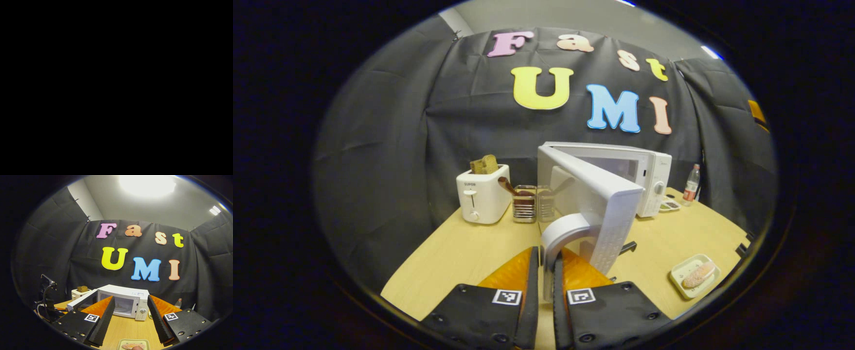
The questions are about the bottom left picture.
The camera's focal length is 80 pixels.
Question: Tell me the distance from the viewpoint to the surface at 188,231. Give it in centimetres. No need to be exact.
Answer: Approx. 75cm

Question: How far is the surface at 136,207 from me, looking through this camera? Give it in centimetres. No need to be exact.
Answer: Approx. 163cm

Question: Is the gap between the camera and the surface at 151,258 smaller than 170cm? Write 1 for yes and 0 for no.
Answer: 1

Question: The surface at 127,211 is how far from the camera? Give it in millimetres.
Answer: Approx. 1907mm

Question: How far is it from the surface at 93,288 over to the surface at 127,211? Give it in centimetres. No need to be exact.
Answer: Approx. 243cm

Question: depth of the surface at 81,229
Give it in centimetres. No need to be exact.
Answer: Approx. 114cm

